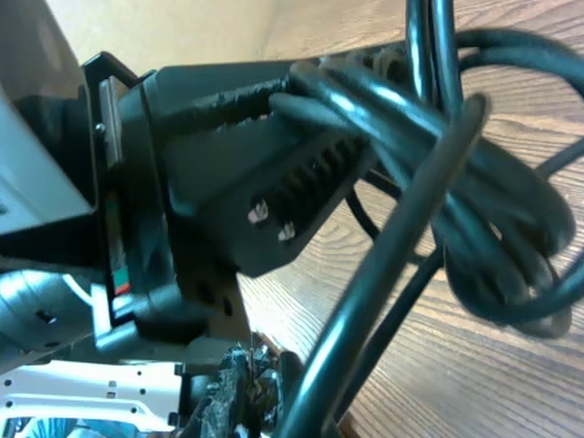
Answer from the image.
1. The point at 455,430: more than 29cm from the lens or not? Return JSON.
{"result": true}
2. Camera-to-point at 290,249 range? Measure in cm. Return JSON.
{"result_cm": 14.9}
3. Depth order question: does the point at 458,125 come after the point at 316,329 going away from the camera? Return JSON.
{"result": false}
